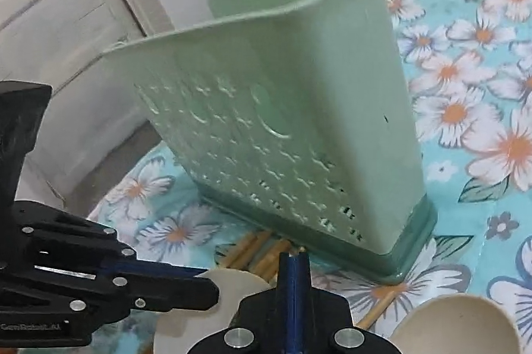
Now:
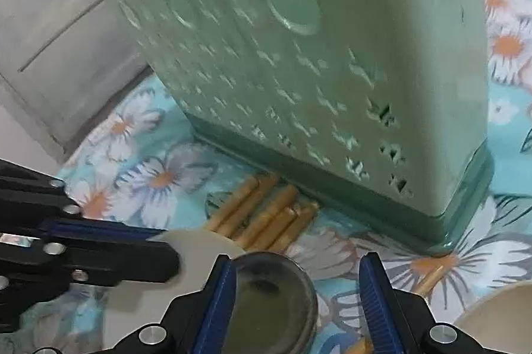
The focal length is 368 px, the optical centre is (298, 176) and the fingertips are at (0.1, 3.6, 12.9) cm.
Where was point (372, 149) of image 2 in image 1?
[335, 211]
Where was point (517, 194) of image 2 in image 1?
[453, 235]
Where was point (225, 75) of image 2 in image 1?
[229, 156]
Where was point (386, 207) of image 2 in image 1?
[350, 251]
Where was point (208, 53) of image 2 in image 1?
[215, 140]
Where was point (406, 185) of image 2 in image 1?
[361, 234]
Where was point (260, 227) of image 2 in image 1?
[261, 270]
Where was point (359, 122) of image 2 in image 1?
[324, 192]
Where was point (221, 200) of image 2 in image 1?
[226, 250]
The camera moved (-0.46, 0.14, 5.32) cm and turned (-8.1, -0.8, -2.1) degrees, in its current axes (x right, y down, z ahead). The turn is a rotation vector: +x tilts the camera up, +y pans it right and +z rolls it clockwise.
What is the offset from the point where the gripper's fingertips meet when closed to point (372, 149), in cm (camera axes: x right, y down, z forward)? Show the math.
In image 1: (335, 211)
Lens distortion: small
Without the rotation = (335, 211) rotated by (8.1, 0.8, 2.1) degrees = (340, 160)
Shift in x = 340 - 372 = -32 px
Pixels from centre = 340 - 298 = 42 px
Depth = (focal length × move right - pixels from centre × move ahead) / shift = (368 × (-0.46) - 42 × 5.32) / (-32) = (-169.28 - 223.44) / (-32) = -392.72 / (-32) = 12.3 cm
Right of the camera = (x - centre x) × depth / focal length = (372 - 298) × 12.3 / 368 = 2.5 cm
Down from the camera = (y - centre y) × depth / focal length = (149 - 176) × 12.3 / 368 = -0.9 cm
Offset = (right, down, depth) - fingertips = (2.5, -0.9, 12.3) - (0.1, 3.6, 12.9) = (2.4, -4.5, -0.6) cm
Between the fingers? no
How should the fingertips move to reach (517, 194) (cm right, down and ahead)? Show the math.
In image 1: (453, 235)
Lens distortion: too large to triangulate
Depth by eye ≈ 12.9 cm
Right of the camera ≈ 8.8 cm
Down from the camera ≈ 0.7 cm
Offset = (right, down, depth) - fingertips = (8.8, 0.7, 12.9) - (0.1, 3.6, 12.9) = (8.7, -2.9, 0.0) cm
Between the fingers? no
